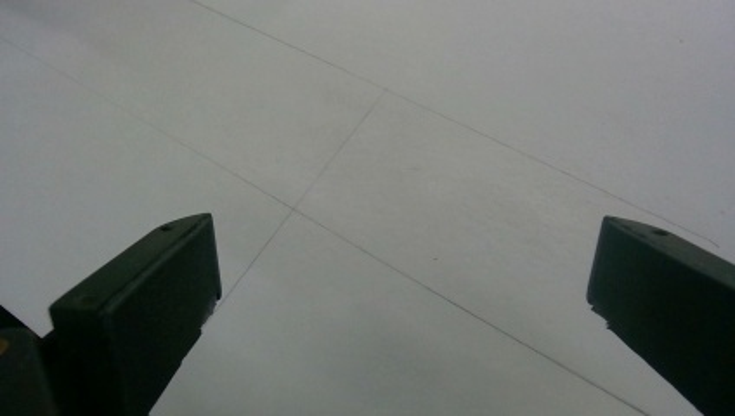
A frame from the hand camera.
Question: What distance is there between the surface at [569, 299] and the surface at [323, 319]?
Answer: The distance is about 0.114 m.

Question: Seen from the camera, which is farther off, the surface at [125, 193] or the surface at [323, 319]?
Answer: The more distant is the surface at [125, 193].

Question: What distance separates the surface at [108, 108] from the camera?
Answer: It's 0.220 m away.

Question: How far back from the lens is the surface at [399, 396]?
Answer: The depth is 0.157 m.

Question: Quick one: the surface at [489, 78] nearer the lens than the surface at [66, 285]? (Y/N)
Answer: N

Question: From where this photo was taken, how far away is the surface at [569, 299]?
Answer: The camera is 0.174 m from the surface at [569, 299].

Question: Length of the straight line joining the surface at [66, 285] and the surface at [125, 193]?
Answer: About 0.051 m apart.

